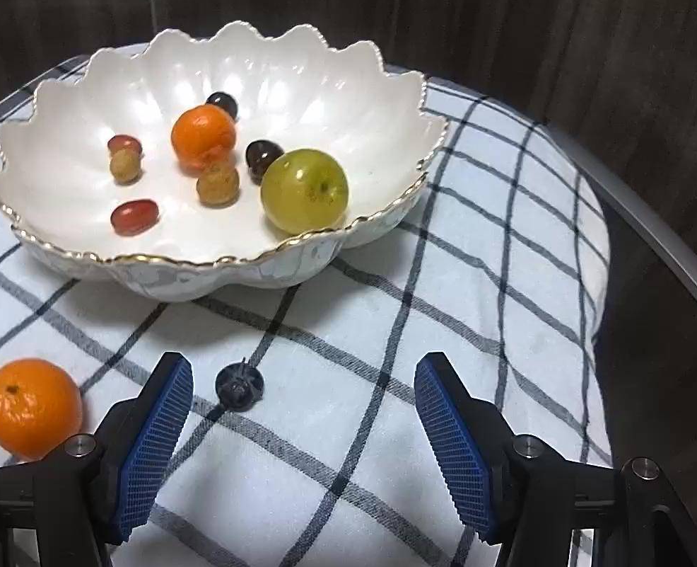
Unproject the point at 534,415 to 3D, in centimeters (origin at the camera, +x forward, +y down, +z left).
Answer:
(18.8, 6.3, -8.9)

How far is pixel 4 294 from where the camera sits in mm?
200

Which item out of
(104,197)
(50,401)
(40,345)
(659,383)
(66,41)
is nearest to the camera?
(50,401)

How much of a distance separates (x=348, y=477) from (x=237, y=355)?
79mm

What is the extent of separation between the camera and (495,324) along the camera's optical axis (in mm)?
223

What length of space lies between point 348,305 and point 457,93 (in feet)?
0.967

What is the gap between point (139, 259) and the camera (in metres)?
0.143

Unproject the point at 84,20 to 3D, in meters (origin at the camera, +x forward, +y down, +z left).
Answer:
(0.474, -0.388, 0.389)

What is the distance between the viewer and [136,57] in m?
0.297

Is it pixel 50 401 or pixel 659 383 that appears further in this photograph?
pixel 659 383

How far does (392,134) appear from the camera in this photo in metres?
0.275

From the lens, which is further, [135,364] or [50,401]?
[135,364]

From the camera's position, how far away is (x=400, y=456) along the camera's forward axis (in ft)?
0.572

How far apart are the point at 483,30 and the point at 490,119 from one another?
278 millimetres

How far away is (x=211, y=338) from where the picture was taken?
0.207 meters

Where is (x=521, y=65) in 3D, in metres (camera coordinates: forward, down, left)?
(0.508, -0.288, -0.244)

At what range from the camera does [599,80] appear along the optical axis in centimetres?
40.9

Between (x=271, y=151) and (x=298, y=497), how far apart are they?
20.2 cm

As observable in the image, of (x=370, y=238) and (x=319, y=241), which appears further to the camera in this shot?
(x=370, y=238)

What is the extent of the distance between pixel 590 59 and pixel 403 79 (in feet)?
1.003

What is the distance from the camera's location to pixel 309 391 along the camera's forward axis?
19.3 centimetres

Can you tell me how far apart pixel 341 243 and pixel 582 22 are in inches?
17.88

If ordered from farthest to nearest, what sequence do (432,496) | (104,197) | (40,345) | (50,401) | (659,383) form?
(659,383)
(104,197)
(40,345)
(432,496)
(50,401)
